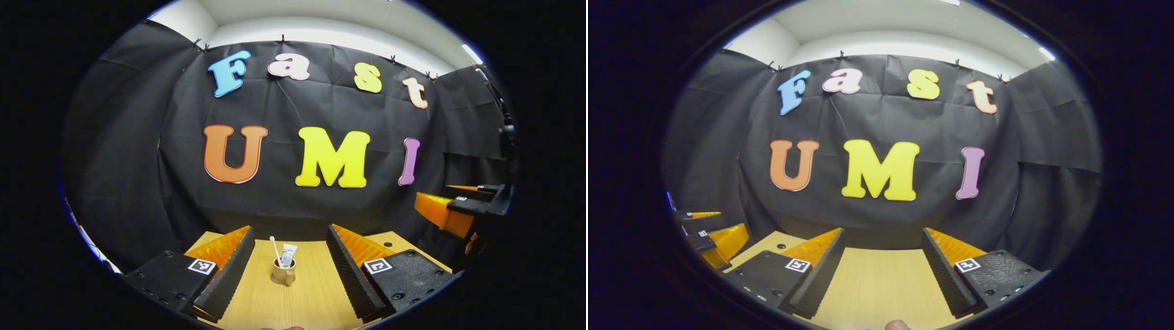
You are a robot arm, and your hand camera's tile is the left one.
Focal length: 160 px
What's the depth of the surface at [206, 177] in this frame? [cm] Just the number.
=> 63.6
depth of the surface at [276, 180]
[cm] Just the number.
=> 65.2
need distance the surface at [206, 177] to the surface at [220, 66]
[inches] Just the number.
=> 28.6
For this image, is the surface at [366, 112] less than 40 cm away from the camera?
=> no
